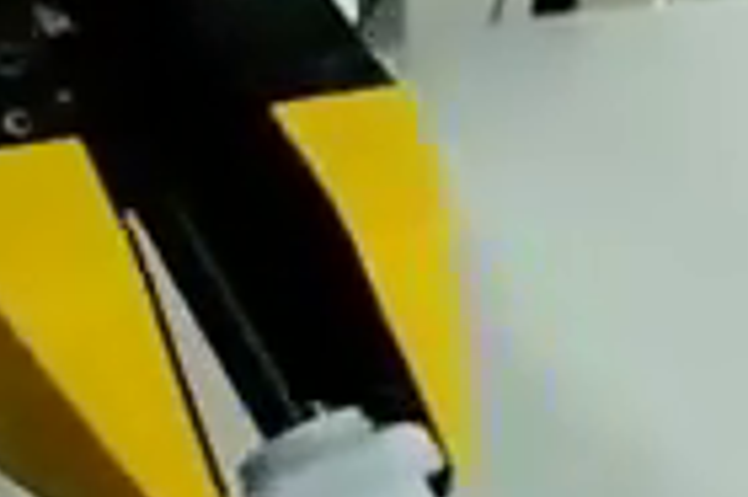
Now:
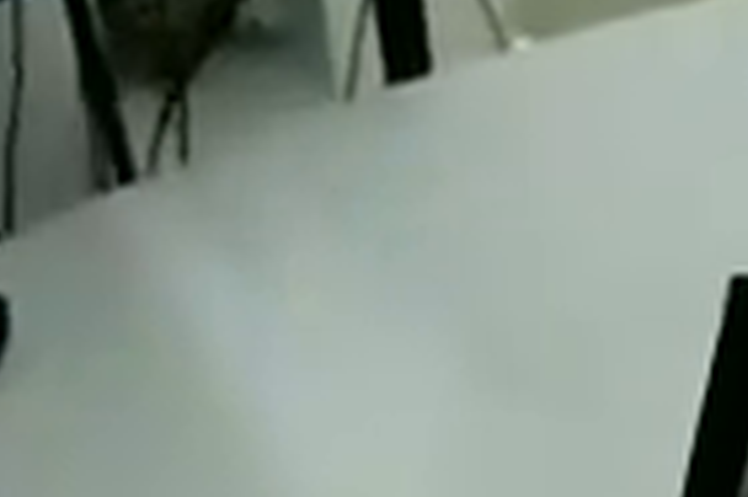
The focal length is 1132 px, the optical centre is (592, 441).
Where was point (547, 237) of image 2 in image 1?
[725, 140]
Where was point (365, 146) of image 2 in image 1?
[550, 54]
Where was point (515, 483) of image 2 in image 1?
[721, 314]
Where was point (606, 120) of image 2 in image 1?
out of view
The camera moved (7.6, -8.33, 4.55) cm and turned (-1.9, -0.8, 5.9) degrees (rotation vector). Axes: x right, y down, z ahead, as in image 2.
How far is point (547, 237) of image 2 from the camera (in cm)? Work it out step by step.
In image 1: (725, 140)
Lens distortion: too large to triangulate
Depth: about 48.7 cm
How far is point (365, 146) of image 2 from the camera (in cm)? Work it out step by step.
In image 1: (550, 54)
Lens distortion: too large to triangulate
Depth: about 54.9 cm
